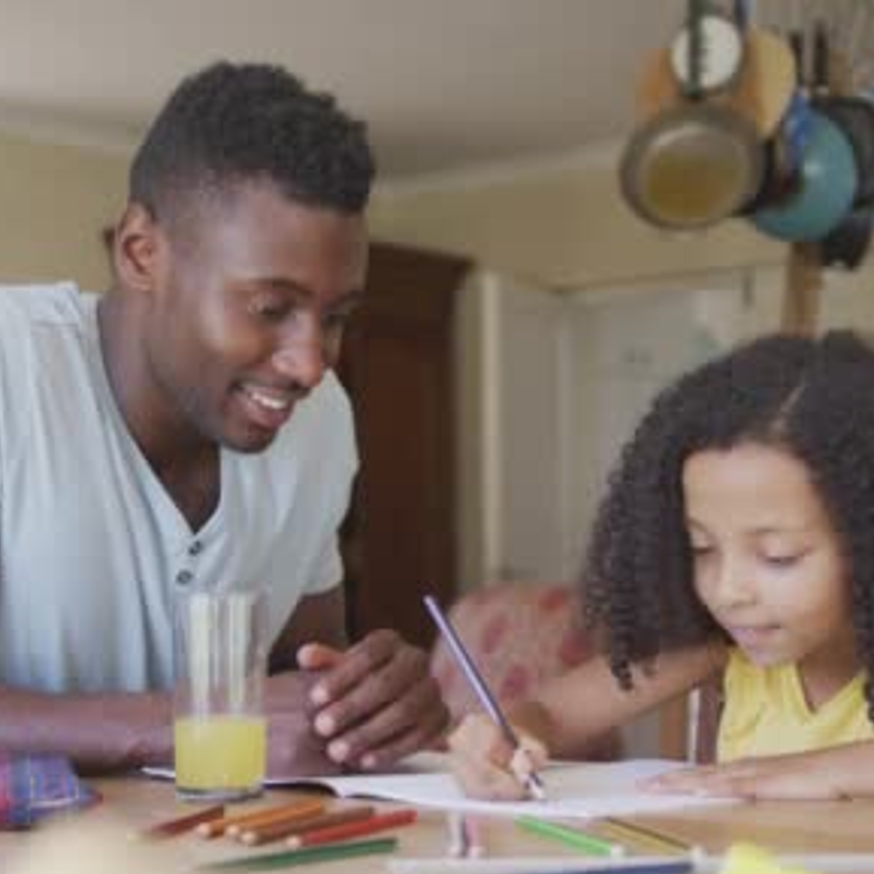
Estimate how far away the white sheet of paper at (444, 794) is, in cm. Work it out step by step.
Opposite edges: (269, 787), (693, 794)
True size ≈ 28.6 cm
Size in pixels = √((693 - 269)² + (794 - 787)²) = 424 px
Focal length ≈ 1920 px
Distance from the camera = focal length × true size / size in pixels = 1920 × 28.6 / 424 = 129.5 cm
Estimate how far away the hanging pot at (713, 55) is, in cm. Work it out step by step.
Opposite edges: (707, 13), (707, 91)
True size ≈ 18.5 cm
Size in pixels = 91 - 13 = 78 px
Distance from the camera = focal length × true size / size in pixels = 1920 × 18.5 / 78 = 455.4 cm
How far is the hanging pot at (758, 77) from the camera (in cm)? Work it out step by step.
Opposite edges: (783, 36), (757, 133)
True size ≈ 24.1 cm
Size in pixels = √((783 - 757)² + (133 - 36)²) = 100 px
Distance from the camera = focal length × true size / size in pixels = 1920 × 24.1 / 100 = 462.7 cm
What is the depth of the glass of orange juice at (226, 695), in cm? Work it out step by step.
Opposite edges: (220, 590), (219, 801)
True size ≈ 14.3 cm
Size in pixels = √((220 - 219)² + (801 - 590)²) = 211 px
Distance from the camera = focal length × true size / size in pixels = 1920 × 14.3 / 211 = 130.1 cm
